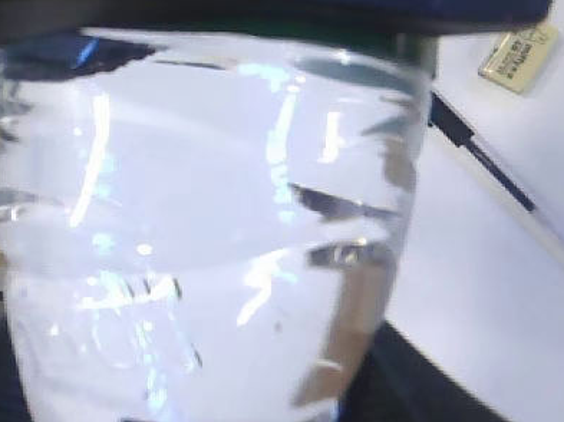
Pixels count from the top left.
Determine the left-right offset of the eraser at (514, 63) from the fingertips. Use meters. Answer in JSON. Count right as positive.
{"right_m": 0.157}
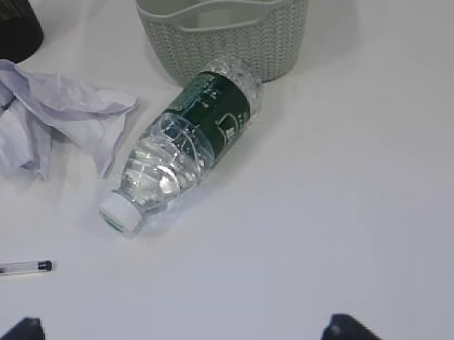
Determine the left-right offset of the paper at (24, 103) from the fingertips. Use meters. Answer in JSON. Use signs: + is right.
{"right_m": -0.127}
